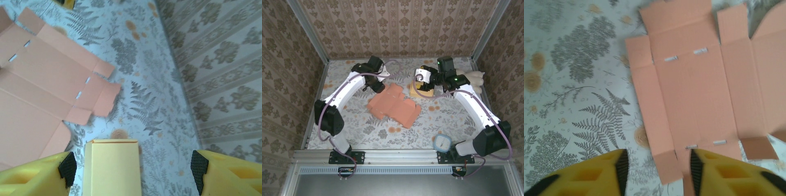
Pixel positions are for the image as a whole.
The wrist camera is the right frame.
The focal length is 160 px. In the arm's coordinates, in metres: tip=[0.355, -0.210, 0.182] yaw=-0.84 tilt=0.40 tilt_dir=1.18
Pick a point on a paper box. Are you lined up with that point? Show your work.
Paper box: at (695, 102)
Spot straight below the gripper: (677, 109)
Gap right in the picture ~ 0.030 m
Gap up in the picture ~ 0.012 m
Picture right, in the arm's axes = (cos(yaw), sin(yaw)) = (cos(-0.84), sin(-0.84)) = (0.667, -0.745)
Picture up, in the arm's axes = (-sin(yaw), cos(yaw)) = (0.745, 0.667)
Move = gap right * picture right + gap up * picture up = 0.030 * (0.667, -0.745) + 0.012 * (0.745, 0.667) = (0.029, -0.014) m
New position = tip + move = (0.355, -0.210) + (0.029, -0.014) = (0.384, -0.224) m
Distance to move = sqrt(0.029**2 + (-0.014)**2) = 0.032 m
Lined up (within 0.02 m)? 0.032 >= 0.02, so no
